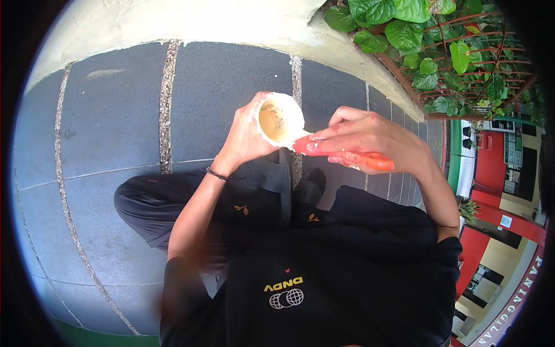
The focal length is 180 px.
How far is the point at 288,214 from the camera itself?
0.52m

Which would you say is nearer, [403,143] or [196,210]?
[403,143]

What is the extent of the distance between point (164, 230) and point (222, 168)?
213 millimetres

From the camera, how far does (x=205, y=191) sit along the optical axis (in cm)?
29.3

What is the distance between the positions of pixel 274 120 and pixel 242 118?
9.7cm

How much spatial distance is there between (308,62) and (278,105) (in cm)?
40.5

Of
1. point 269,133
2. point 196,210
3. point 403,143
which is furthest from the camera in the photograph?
point 269,133

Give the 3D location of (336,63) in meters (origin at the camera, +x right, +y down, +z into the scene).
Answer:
(0.211, -0.442, 0.588)

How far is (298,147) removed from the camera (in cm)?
25.8

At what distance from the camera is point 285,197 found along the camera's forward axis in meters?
0.51

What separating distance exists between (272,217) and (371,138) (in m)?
0.41

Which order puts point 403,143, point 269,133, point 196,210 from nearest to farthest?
point 403,143 → point 196,210 → point 269,133

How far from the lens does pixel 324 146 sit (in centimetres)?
21.1

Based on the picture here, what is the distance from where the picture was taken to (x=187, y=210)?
0.30m

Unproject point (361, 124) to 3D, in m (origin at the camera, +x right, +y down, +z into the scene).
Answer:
(0.092, -0.059, 0.190)

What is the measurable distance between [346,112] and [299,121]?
0.11 m

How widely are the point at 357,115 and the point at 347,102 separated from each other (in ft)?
1.90

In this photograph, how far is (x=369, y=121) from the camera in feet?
0.59

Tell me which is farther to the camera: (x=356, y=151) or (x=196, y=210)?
(x=196, y=210)

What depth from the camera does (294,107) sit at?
0.30 meters

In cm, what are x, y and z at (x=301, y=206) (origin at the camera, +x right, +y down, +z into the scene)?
(6.2, 10.9, 58.6)

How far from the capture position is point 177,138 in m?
0.42
